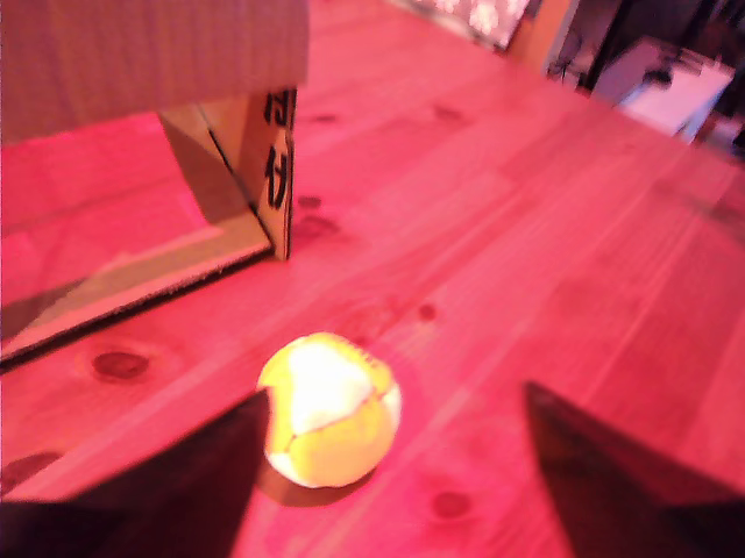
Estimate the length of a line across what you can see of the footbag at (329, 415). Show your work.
Physical span ≈ 5.8 cm
Edge pixels: (329, 333), (329, 487)
Apparent span = 487 − 333 = 154 px
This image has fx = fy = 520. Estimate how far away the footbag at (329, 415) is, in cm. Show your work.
Distance from the camera = focal length × physical span ÷ apparent span = 520 × 5.8 ÷ 154 = 19.6 cm
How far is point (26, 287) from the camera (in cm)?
25.0
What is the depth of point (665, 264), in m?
0.341
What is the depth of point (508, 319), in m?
0.287
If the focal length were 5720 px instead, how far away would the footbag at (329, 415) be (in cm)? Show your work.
Distance from the camera = focal length × physical span ÷ apparent span = 5720 × 5.8 ÷ 154 = 215.4 cm
